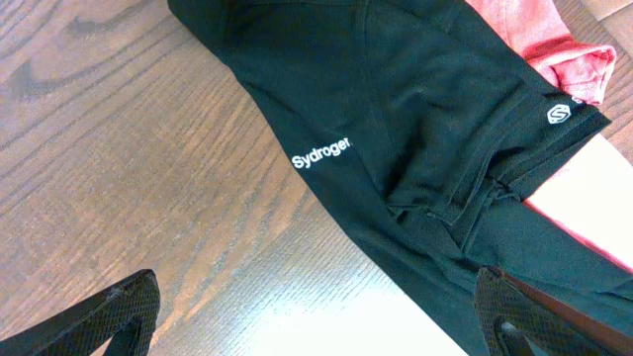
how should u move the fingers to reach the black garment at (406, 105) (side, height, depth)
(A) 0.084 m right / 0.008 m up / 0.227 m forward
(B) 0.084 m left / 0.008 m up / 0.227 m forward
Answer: (A)
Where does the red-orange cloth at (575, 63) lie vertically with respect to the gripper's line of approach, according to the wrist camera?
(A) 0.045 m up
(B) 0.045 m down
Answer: (A)
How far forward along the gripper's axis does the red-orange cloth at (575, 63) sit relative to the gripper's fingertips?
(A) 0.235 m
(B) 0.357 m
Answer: (A)
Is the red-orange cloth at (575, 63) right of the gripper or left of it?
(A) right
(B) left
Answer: (A)
